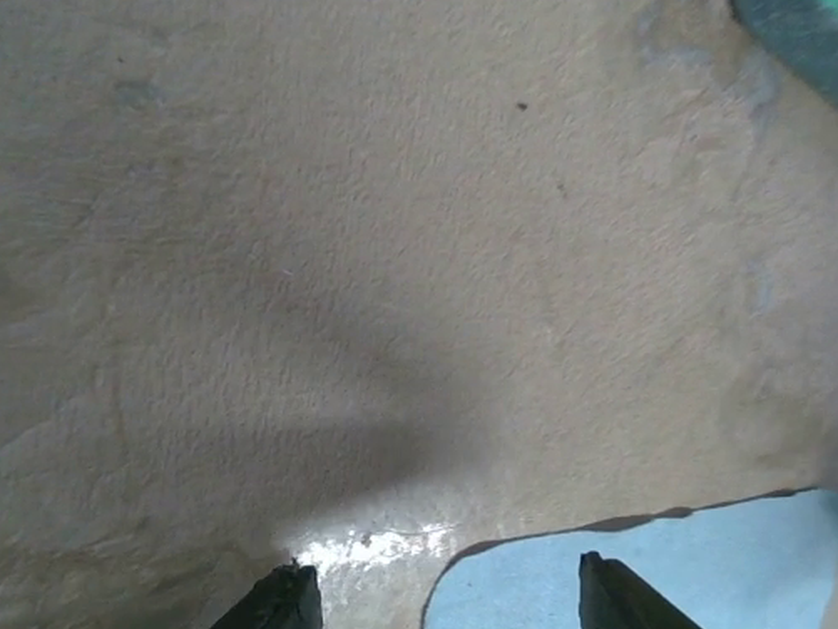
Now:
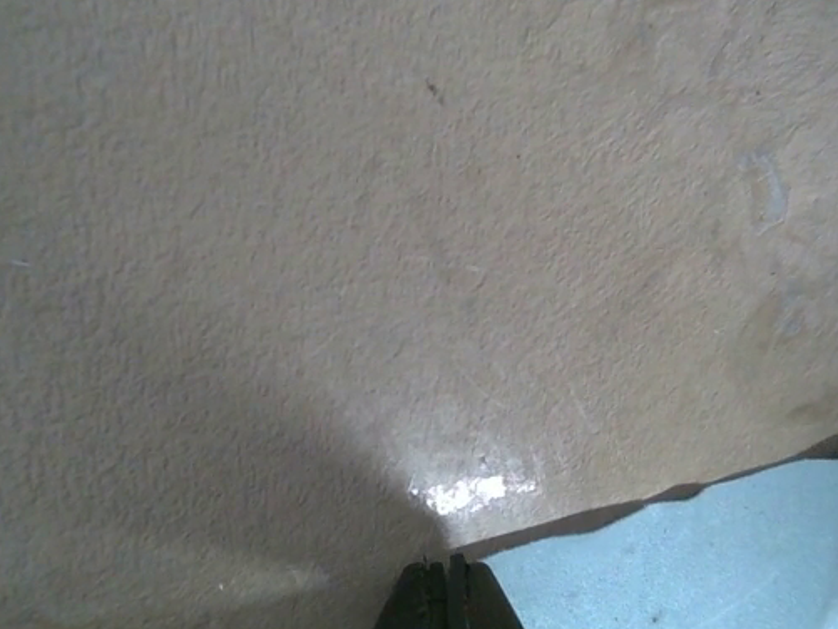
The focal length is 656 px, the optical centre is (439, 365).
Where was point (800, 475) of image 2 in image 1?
[758, 511]
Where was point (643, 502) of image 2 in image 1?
[651, 516]
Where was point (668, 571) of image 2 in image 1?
[661, 576]
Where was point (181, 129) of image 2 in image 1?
[405, 193]
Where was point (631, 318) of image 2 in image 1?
[660, 370]
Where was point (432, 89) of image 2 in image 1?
[560, 188]
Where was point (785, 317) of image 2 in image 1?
[760, 384]
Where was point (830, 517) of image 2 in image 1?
[775, 549]
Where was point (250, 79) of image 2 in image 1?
[453, 165]
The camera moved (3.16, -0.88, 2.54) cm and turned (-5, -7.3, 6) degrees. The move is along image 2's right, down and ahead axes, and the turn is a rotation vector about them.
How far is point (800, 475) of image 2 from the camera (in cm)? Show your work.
Match in image 1: (758, 511)
Lens distortion: small
With the camera's turn undone = (758, 511) rotated by (5, 7.3, -6) degrees = (875, 420)
Parallax in x = 875 - 800 = 75 px
Pixels from centre = 875 - 439 = 436 px
Depth = (focal length · move right - pixels from centre · move ahead) / parallax = (656 · 3.16 - 436 · 2.54) / 75 = (2072.96 - 1107.44) / 75 = 965.52 / 75 = 12.9 cm
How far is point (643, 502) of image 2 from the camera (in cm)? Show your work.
Match in image 1: (651, 516)
Lens distortion: small
With the camera's turn undone = (651, 516) rotated by (5, 7.3, -6) degrees = (756, 435)
Parallax in x = 756 - 643 = 113 px
Pixels from centre = 756 - 439 = 317 px
Depth = (focal length · move right - pixels from centre · move ahead) / parallax = (656 · 3.16 - 317 · 2.54) / 113 = (2072.96 - 805.18) / 113 = 1267.78 / 113 = 11.2 cm
